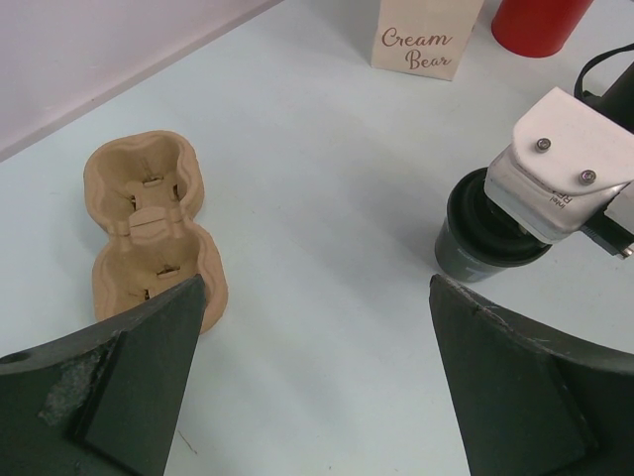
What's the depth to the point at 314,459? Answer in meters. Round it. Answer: 0.33
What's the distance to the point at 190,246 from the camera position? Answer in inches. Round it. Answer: 14
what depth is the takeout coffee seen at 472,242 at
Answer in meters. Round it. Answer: 0.31
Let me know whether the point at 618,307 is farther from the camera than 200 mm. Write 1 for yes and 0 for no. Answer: 1
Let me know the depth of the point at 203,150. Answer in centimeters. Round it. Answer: 46
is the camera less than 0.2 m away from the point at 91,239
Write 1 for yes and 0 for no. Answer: 0
